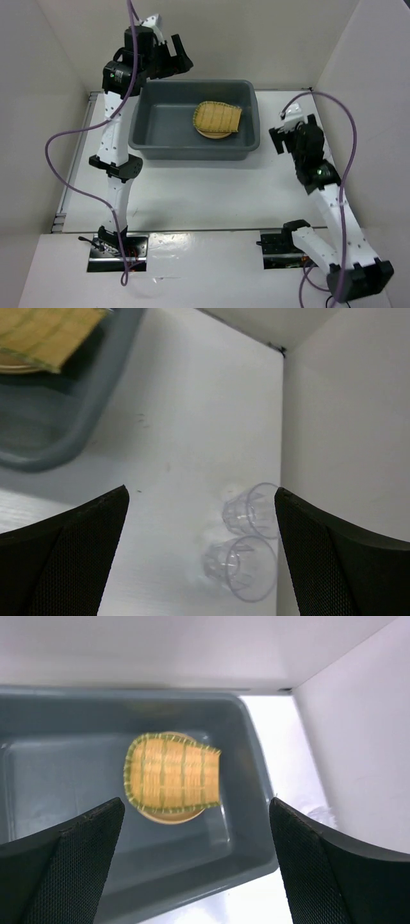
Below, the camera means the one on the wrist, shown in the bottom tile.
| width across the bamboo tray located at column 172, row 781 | 20.8 centimeters. |
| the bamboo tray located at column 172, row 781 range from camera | 55.6 centimeters. |
